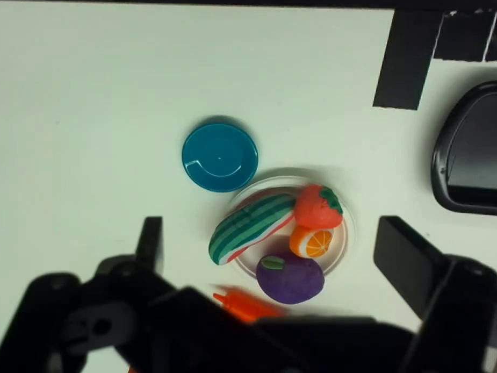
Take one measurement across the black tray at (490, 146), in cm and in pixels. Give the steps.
True size ≈ 15.3 cm
Edges: (481, 84), (481, 214)
Size in pixels = 214 - 84 = 130 px
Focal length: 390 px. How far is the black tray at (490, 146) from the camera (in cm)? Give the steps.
Depth = focal length · true size / size in pixels = 390 · 15.3 / 130 = 45.9 cm
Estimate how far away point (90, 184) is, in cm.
57.2
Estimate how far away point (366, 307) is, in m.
0.583
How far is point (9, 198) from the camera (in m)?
0.604
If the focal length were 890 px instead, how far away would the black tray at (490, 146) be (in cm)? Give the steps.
Depth = focal length · true size / size in pixels = 890 · 15.3 / 130 = 104.7 cm
